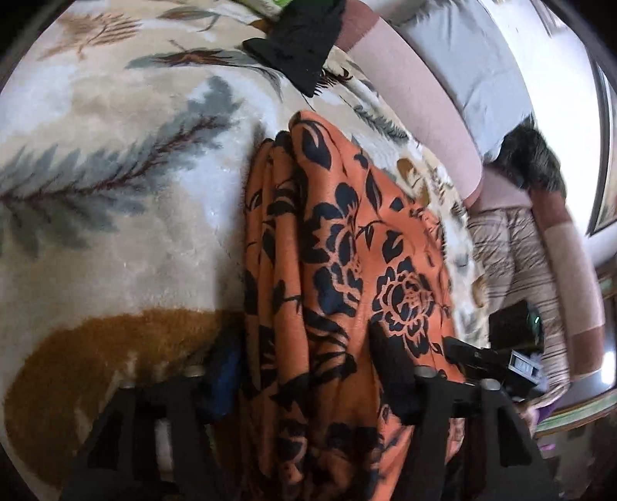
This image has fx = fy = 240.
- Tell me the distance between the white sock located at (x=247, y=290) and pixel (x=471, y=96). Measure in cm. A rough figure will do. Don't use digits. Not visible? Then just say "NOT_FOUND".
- NOT_FOUND
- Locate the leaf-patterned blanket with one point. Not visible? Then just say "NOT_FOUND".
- (x=116, y=193)
